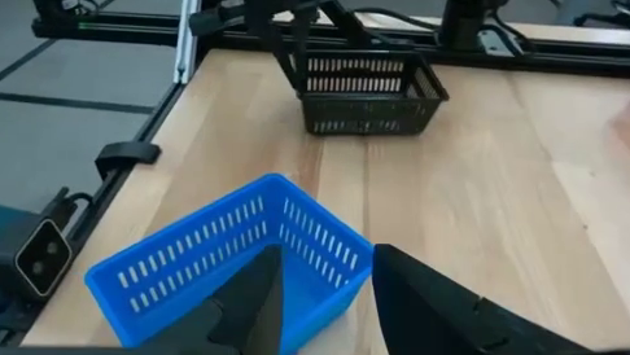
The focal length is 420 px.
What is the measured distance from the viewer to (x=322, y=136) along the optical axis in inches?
18.03

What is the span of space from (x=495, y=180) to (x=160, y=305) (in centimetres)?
32.3

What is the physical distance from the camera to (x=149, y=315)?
0.923 feet

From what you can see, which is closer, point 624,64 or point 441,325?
point 441,325

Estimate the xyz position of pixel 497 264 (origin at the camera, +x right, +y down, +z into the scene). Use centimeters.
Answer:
(14.2, 6.9, 33.6)

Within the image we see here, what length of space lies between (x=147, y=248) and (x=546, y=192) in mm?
357

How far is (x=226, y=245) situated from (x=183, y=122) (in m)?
0.212

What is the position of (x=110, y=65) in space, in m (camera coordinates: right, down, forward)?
(-1.219, -0.669, 2.437)

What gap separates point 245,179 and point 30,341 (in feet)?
0.697

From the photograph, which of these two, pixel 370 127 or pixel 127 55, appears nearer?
pixel 370 127

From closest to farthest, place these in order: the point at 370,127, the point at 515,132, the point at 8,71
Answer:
the point at 370,127 → the point at 515,132 → the point at 8,71

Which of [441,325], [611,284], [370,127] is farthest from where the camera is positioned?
[370,127]

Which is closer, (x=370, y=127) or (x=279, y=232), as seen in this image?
(x=279, y=232)

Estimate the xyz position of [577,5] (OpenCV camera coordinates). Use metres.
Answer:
(1.449, -0.951, 2.427)

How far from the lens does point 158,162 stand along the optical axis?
41.2 cm

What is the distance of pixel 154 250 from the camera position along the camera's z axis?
0.267 meters

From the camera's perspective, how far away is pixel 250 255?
0.330 metres

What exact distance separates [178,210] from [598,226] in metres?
0.366

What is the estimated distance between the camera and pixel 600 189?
41.4 cm

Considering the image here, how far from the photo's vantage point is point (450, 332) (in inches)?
2.61

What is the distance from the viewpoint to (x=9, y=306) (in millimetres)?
279

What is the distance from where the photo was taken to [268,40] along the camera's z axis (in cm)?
41.4

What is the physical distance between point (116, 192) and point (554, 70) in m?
0.577
